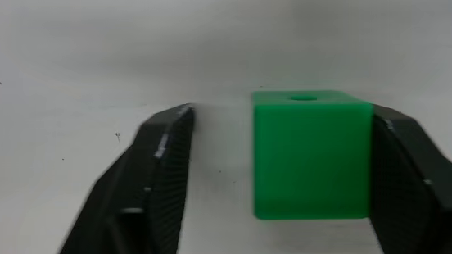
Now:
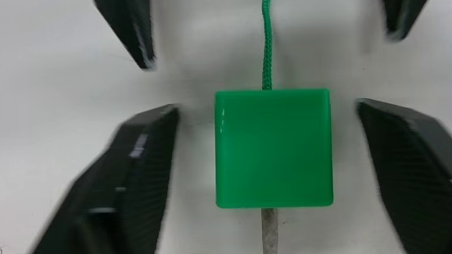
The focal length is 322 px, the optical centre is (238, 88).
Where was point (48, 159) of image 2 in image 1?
out of view
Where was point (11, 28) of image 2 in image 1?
out of view
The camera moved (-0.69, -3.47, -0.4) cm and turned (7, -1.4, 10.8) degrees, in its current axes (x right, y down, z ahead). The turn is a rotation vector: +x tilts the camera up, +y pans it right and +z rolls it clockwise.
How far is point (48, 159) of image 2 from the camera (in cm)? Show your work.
Same point in image 1: out of view, so can't triangulate
Estimated depth ≈ 10.3 cm
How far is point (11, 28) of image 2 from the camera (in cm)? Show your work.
Same point in image 1: out of view, so can't triangulate
Estimated depth ≈ 10.4 cm
